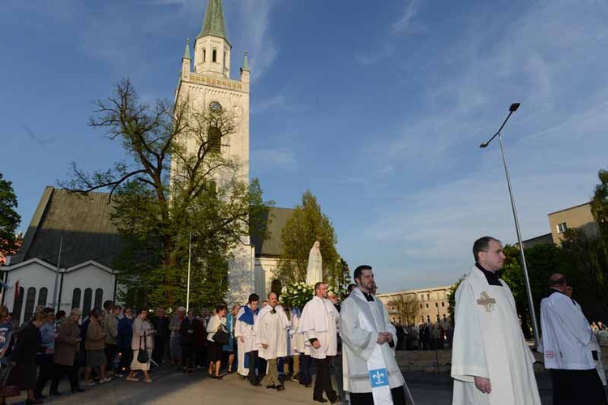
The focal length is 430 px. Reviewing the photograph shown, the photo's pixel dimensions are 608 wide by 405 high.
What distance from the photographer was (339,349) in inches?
677

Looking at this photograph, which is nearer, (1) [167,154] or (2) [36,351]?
(2) [36,351]

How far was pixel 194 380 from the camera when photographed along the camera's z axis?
455 inches

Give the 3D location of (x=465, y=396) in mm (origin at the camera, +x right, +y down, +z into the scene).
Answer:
(1465, 1758, 3873)

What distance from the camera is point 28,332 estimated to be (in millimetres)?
8008

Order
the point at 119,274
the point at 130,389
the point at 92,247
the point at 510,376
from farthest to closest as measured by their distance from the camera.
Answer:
the point at 92,247 → the point at 119,274 → the point at 130,389 → the point at 510,376

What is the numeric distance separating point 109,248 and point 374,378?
133 feet

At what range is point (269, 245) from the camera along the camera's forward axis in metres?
46.1

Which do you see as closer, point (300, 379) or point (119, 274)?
point (300, 379)

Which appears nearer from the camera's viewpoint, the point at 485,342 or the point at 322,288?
the point at 485,342

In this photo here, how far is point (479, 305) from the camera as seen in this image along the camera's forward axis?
13.0ft

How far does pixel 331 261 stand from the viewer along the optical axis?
42.2 m

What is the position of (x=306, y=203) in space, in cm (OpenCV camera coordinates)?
(21, 13, 4488)

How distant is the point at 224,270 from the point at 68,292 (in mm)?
13776

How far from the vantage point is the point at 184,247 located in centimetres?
2559

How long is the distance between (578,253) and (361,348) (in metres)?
38.4

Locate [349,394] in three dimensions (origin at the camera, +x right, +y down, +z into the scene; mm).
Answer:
(538, 2262, 5023)

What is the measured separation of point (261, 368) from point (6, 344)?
8081mm

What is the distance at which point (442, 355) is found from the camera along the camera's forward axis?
1574 centimetres

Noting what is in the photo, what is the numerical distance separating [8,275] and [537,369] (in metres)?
34.8

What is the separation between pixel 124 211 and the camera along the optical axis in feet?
78.7

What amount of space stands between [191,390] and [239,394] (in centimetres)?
137

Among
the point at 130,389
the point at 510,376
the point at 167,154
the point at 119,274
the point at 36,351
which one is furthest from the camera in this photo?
the point at 119,274
